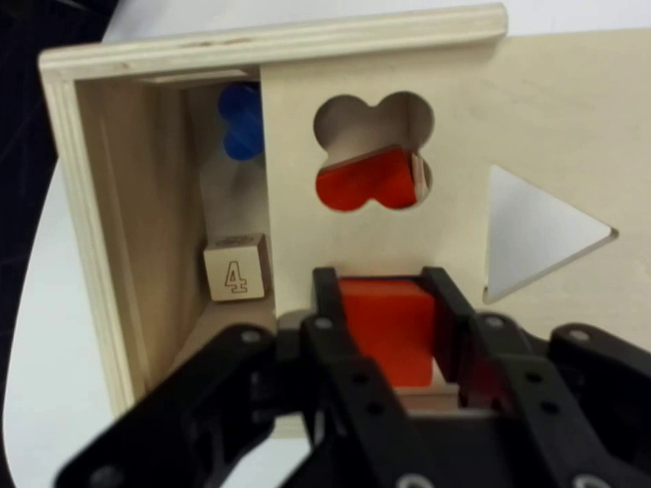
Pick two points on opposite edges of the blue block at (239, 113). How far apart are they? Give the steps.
Physical size ≈ 3.7 cm
Opposite edges: (237, 83), (244, 160)
Size in the image = sqrt((244 - 237)^2 + (160 - 83)^2) = 77 px
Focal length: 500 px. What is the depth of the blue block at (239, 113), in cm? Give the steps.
Distance = focal length * physical size / size in the image = 500 * 3.7 / 77 = 24.0 cm
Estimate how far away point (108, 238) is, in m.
0.168
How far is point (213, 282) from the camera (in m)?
0.279
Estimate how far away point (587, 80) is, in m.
0.155
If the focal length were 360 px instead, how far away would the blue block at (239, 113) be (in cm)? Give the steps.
Distance = focal length * physical size / size in the image = 360 * 3.7 / 77 = 17.3 cm
